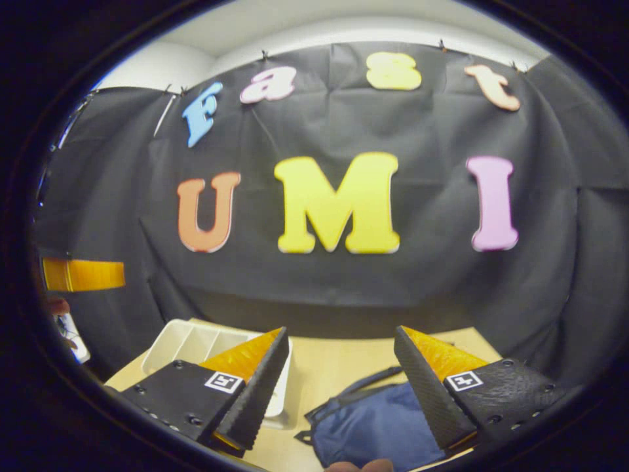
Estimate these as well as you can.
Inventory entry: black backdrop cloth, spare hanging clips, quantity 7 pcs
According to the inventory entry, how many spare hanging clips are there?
7 pcs
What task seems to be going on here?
The gripper seems to be getting ready to handle the dark blue fabric item on the table.
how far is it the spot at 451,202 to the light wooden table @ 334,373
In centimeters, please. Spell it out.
Sixty-two centimetres.
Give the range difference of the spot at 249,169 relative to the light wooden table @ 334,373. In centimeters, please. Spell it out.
Seventeen centimetres.
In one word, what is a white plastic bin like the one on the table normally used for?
Storage
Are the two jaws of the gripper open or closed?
The jaws are open, with a wide gap between them.
